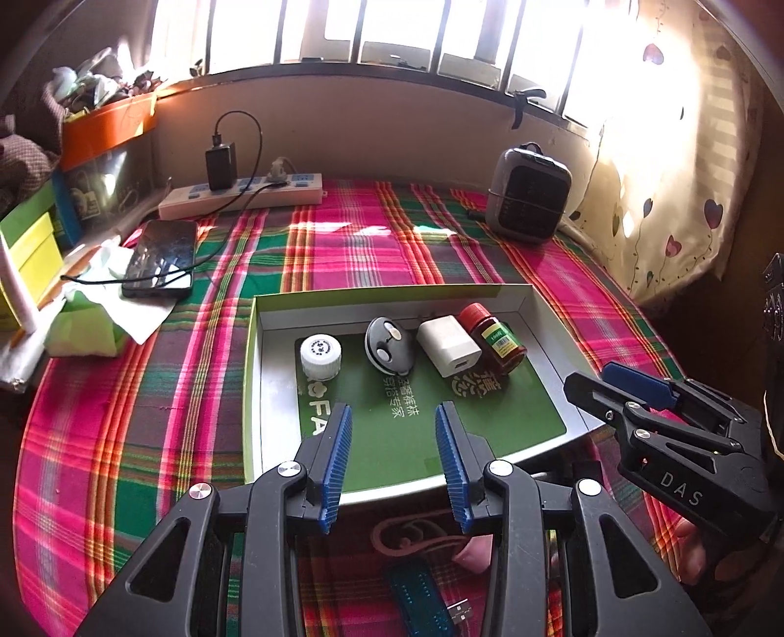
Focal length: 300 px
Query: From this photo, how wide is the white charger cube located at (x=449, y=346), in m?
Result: 0.034
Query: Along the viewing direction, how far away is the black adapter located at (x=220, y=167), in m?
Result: 0.326
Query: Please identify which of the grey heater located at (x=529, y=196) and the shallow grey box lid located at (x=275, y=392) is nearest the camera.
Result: shallow grey box lid
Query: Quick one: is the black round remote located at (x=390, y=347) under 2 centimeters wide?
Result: No.
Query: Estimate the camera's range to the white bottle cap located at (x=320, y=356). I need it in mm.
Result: 187
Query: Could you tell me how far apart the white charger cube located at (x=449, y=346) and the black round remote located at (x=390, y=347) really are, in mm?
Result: 41
